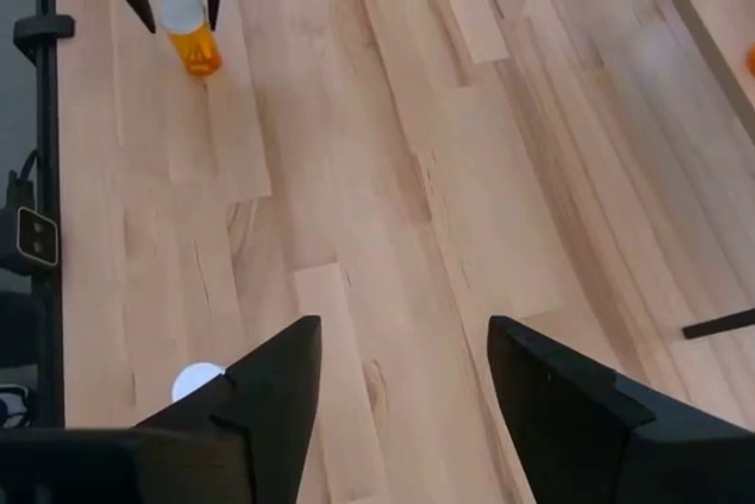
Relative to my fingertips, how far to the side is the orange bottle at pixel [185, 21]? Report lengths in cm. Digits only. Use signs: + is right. -17.6
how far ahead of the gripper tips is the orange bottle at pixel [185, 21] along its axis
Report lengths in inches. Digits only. 14.3
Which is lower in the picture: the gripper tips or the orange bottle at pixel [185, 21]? the gripper tips
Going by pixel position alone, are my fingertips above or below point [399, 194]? below
